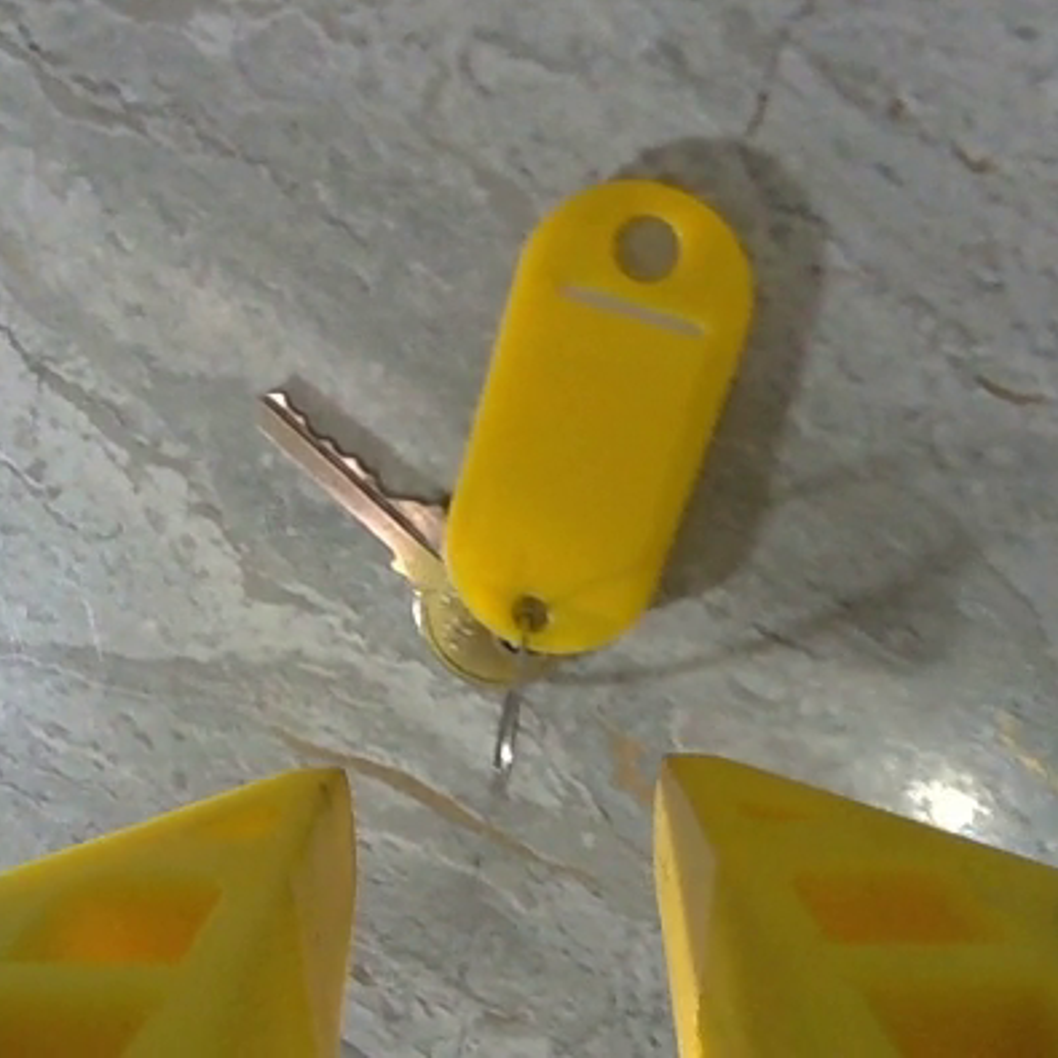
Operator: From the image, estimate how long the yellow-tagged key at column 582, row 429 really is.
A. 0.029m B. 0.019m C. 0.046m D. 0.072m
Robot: C
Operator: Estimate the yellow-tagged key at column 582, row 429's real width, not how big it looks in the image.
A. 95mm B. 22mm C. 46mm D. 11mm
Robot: B
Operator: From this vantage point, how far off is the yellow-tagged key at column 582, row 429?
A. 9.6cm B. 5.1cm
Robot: A
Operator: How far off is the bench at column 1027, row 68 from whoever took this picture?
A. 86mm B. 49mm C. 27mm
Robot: A
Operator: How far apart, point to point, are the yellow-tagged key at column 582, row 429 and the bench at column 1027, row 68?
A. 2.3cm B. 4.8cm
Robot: B
